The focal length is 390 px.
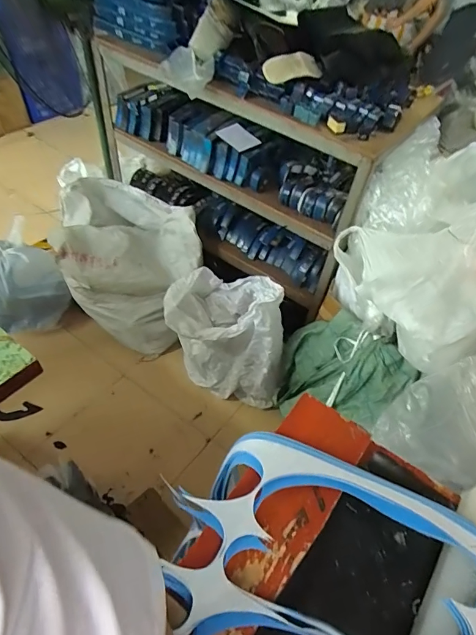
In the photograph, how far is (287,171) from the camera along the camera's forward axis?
1.41 meters

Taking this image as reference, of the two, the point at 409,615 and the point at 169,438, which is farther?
the point at 169,438

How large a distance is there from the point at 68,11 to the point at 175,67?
416 mm

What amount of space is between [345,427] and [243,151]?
1.12m

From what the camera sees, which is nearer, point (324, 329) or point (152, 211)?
point (324, 329)

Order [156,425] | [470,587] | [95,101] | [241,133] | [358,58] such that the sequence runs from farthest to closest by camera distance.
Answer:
1. [95,101]
2. [156,425]
3. [241,133]
4. [358,58]
5. [470,587]

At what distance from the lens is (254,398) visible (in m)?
1.62

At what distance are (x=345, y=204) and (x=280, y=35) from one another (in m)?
0.52

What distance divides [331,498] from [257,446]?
0.11m

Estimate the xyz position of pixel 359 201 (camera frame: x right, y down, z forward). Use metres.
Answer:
(0.373, -0.348, 1.238)

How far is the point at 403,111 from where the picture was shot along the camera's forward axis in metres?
1.25

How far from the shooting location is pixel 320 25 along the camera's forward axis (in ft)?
4.01

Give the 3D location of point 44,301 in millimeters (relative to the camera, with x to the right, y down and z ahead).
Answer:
(-798, -55, 1670)

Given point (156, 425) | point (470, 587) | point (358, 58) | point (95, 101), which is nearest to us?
point (470, 587)

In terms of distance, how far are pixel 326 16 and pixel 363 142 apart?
0.38 meters

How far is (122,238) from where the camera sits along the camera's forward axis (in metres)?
1.57

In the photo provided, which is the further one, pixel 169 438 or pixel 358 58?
pixel 169 438

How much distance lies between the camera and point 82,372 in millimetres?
1602

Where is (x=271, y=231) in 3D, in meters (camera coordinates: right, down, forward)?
(0.136, -0.335, 1.629)

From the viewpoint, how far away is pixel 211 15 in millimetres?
1223

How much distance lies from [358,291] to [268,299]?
276 millimetres

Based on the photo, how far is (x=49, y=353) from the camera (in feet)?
5.23

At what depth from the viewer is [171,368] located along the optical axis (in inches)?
66.83
